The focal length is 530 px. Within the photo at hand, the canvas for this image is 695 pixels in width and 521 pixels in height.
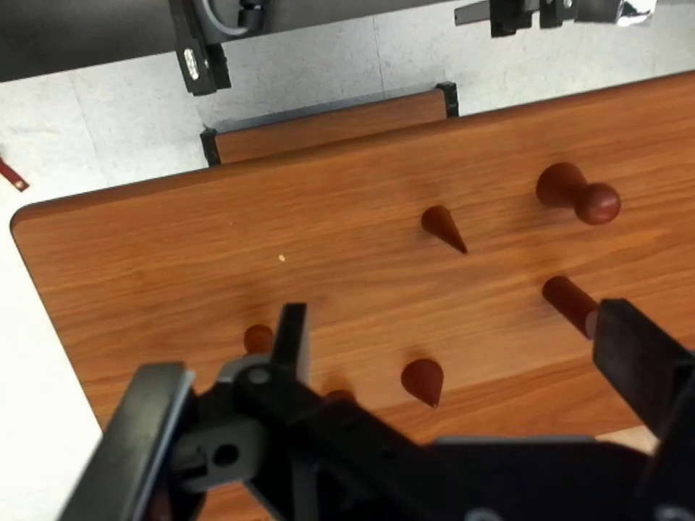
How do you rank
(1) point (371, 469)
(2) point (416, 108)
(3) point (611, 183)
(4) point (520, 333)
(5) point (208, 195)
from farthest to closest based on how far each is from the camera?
1. (2) point (416, 108)
2. (4) point (520, 333)
3. (3) point (611, 183)
4. (5) point (208, 195)
5. (1) point (371, 469)

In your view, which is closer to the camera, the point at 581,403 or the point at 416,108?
the point at 581,403

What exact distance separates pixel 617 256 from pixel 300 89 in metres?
0.807

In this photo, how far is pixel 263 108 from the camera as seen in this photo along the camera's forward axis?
43.42 inches

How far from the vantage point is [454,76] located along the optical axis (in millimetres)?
1132

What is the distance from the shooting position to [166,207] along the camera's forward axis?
40.0 cm

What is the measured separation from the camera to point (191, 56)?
14.31 inches

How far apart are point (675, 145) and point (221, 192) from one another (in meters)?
0.366

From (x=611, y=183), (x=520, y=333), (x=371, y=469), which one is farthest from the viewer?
(x=520, y=333)

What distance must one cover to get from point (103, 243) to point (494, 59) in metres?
0.973

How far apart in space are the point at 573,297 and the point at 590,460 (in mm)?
373

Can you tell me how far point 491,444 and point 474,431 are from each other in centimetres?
44.9

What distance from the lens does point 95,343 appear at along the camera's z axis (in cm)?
43.6

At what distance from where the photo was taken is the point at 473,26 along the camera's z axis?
1103 mm

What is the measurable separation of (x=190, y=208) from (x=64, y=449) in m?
1.214

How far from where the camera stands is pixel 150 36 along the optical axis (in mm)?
392

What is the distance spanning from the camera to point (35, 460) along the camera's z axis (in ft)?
4.399

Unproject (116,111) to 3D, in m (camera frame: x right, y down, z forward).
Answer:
(-0.455, -0.294, 1.063)

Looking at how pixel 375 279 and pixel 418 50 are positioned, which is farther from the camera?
pixel 418 50

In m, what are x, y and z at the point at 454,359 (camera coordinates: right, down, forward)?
(0.097, 0.090, 0.478)

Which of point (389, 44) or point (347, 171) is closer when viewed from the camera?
point (347, 171)

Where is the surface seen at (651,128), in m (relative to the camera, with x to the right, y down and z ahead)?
(0.245, -0.107, 0.421)

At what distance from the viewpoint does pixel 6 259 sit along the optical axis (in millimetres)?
1136
